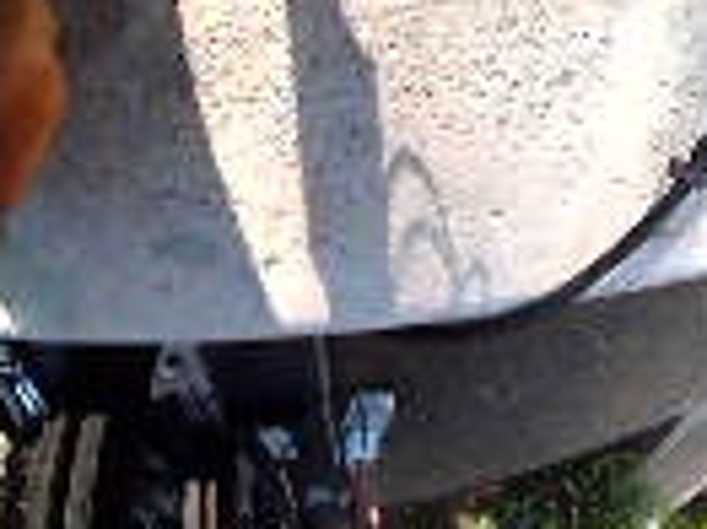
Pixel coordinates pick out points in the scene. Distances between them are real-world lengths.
Between the point at 515,175 and the point at 617,315, the distance is 109.4 cm.
Checking the point at 590,391 against the point at 515,175, the farther from the camera turns out to be the point at 590,391.
The point at 326,40 lies at roughly 8.5 cm from the camera.
The point at 267,35 lies at a distance from the point at 326,40 of about 1.3 cm.
The actual distance between the point at 391,261 and the point at 607,78 is close to 8.6 cm.
